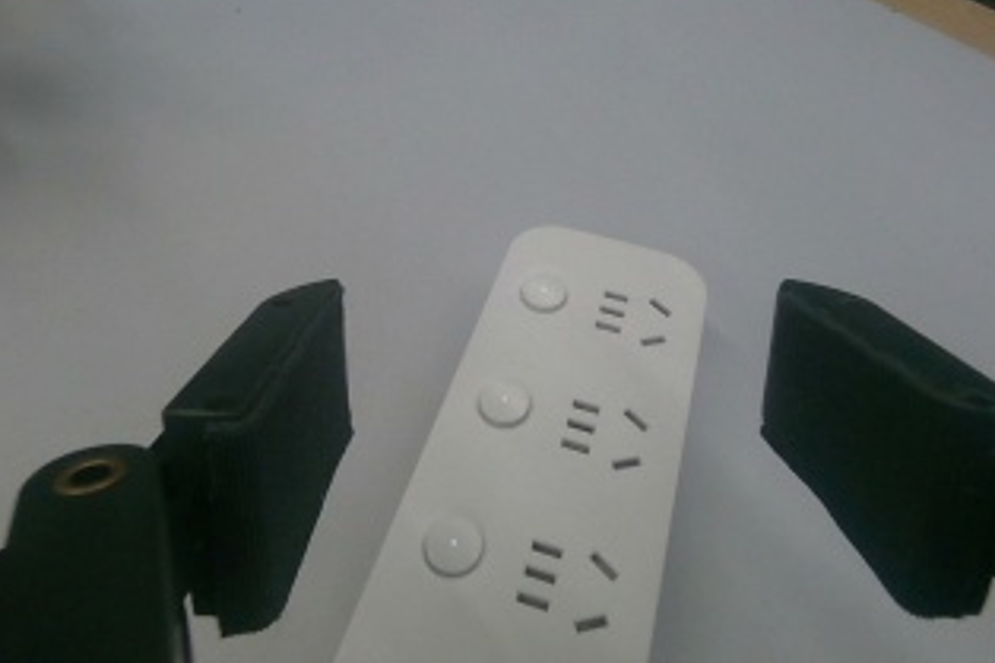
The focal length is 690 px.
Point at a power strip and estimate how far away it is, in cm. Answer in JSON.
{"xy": [556, 458], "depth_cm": 18.2}
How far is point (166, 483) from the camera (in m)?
0.068
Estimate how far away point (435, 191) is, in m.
0.292
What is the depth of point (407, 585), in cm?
16.1
